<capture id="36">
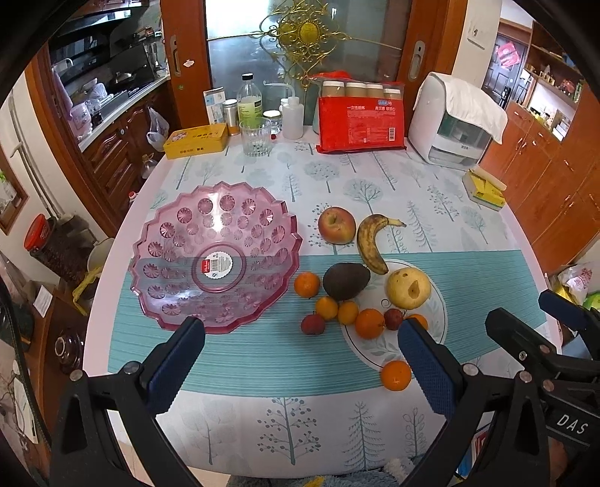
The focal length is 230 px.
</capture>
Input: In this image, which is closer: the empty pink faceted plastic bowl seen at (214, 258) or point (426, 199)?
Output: empty pink faceted plastic bowl seen at (214, 258)
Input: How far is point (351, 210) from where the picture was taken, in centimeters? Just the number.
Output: 47
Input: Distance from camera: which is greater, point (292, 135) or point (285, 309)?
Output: point (292, 135)
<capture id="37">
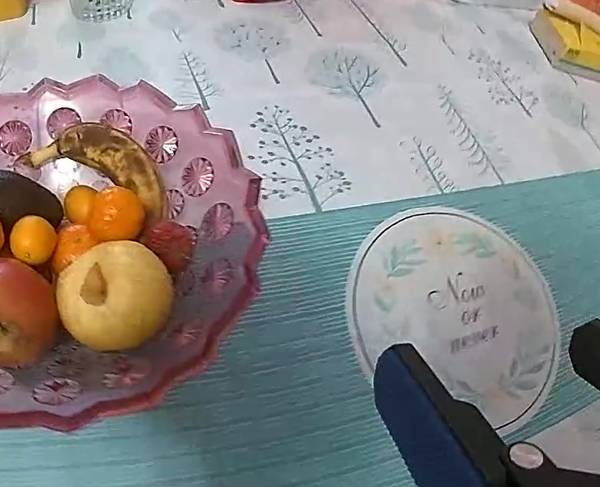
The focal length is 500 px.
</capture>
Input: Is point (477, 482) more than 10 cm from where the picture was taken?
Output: no
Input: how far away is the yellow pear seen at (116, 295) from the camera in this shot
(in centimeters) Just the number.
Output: 27
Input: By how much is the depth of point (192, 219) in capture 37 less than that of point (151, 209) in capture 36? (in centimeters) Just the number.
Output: 10
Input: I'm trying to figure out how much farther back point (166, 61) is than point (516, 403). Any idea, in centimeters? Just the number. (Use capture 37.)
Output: 13
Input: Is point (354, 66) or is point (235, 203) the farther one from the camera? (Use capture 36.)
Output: point (354, 66)
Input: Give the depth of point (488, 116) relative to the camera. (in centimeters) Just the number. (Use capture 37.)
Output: 54
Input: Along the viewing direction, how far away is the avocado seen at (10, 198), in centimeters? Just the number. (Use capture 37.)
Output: 30
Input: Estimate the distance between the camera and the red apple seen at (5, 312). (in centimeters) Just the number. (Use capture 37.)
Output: 24
